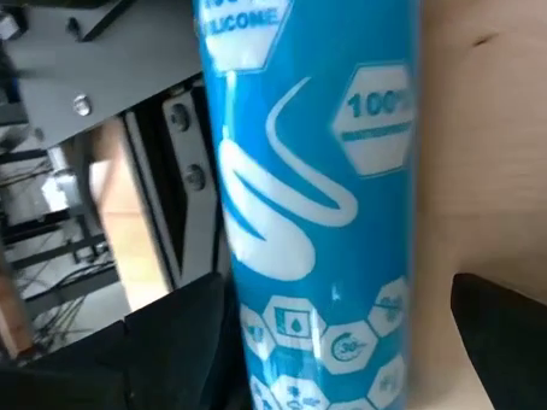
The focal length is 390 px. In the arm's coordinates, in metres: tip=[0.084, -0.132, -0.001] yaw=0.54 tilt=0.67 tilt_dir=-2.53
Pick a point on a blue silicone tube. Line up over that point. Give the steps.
Blue silicone tube: pixel (312, 66)
Where the gripper would land: (326, 289)
Offset right in the picture ≈ 0.007 m (measured parallel to the ground, though from here the point appears left of the landing spot)
Offset up in the picture ≈ 0.059 m
Picture right, in the arm's axes = (cos(yaw), sin(yaw)) = (cos(0.54), sin(0.54)) = (0.858, 0.514)
Picture up, in the arm's axes = (-sin(yaw), cos(yaw)) = (-0.514, 0.858)
Move = offset right × picture right + offset up × picture up = 0.007 × (0.858, 0.514) + 0.059 × (-0.514, 0.858) = (-0.024, 0.054) m
New position = tip + move = (0.084, -0.132) + (-0.024, 0.054) = (0.060, -0.078) m
Length of the move = √((-0.024)² + 0.054²) = 0.059 m
Lined up to begin with (within 0.02 m)? 0.059 ≥ 0.02, so no
